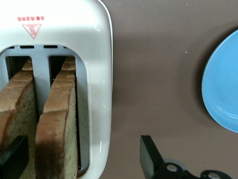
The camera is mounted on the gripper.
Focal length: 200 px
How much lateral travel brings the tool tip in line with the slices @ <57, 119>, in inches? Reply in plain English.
For the fingers to line up with the slices @ <57, 119>, the hand should shift 0.7in left.
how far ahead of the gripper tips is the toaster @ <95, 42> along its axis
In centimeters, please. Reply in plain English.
The forward distance from the fingertips along the gripper's axis to the toaster @ <95, 42> is 2.2cm.
